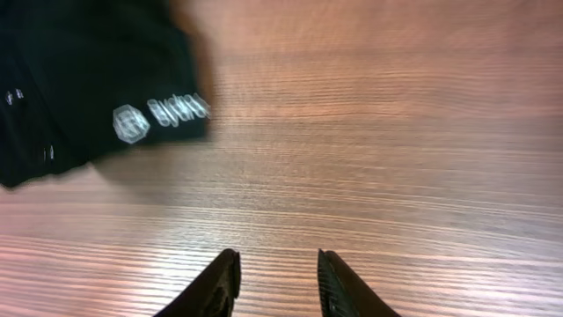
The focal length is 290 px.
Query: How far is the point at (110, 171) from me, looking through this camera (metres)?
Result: 0.285 m
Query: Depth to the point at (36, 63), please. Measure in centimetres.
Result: 27.8 cm
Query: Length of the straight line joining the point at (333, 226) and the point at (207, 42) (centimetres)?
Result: 19.8 cm
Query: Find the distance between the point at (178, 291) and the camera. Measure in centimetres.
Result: 29.7 cm
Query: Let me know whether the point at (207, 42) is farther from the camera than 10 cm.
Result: yes
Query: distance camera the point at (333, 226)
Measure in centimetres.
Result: 25.8 cm
